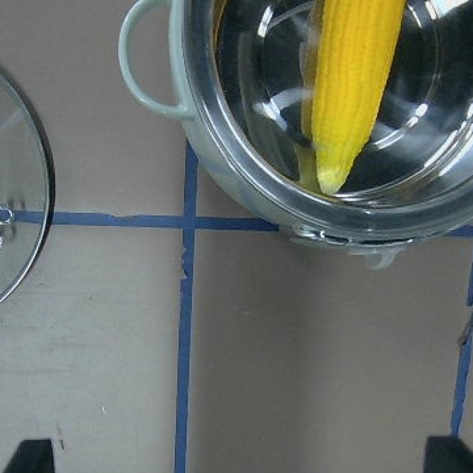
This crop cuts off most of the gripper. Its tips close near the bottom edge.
* **left or right from the fingertips to the corn seen at (361, 21):** Right.
* **the corn seen at (361, 21) offset from the fingertips along pointing direction:** 0.26 meters.
* **Hand cam up/down from the gripper axis for the corn seen at (361, 21):** Up.
